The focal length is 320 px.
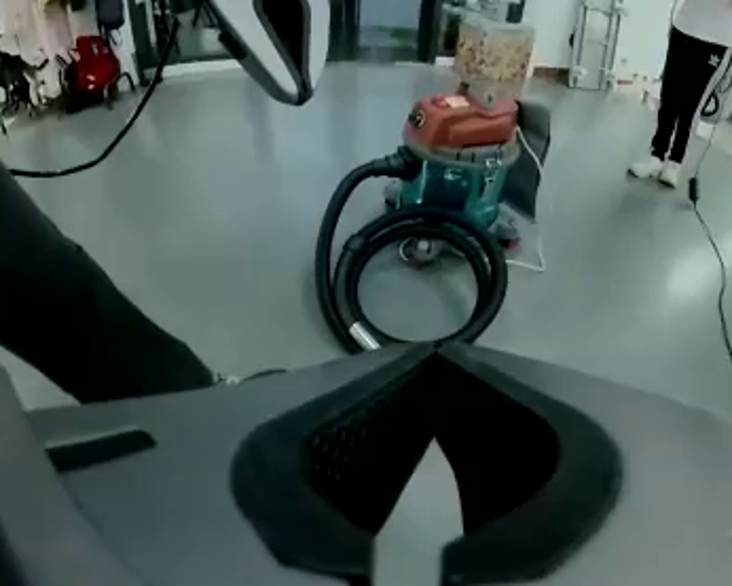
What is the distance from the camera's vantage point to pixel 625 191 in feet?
3.88

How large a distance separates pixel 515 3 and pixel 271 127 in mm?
2802

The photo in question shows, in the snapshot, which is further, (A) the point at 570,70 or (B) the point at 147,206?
(A) the point at 570,70

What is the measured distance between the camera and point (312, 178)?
123.3 cm

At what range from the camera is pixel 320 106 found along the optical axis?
1.73 meters

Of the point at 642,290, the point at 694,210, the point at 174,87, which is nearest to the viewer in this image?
the point at 642,290

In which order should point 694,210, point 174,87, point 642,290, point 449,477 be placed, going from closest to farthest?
point 449,477 → point 642,290 → point 694,210 → point 174,87

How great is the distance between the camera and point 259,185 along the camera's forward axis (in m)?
1.21

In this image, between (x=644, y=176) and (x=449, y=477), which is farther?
(x=644, y=176)

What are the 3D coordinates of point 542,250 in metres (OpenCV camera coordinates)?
(0.584, -0.117, 0.966)

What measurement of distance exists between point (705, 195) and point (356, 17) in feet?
9.74

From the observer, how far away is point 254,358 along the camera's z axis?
2.565 feet

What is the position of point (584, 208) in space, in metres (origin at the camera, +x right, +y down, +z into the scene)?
(0.905, -0.309, 1.105)

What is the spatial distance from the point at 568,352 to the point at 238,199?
117.4 cm

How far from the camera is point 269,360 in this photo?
779 mm

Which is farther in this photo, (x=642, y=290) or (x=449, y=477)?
(x=642, y=290)

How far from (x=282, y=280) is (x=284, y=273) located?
0.081 feet

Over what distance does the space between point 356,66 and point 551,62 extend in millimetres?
2045

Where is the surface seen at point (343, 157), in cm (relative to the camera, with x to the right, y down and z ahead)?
(-11.4, -58.6, 134.2)

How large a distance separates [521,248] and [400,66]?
2.39 meters

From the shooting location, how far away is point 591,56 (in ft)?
6.98

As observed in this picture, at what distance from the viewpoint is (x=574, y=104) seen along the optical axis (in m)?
1.99

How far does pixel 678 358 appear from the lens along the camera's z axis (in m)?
0.68
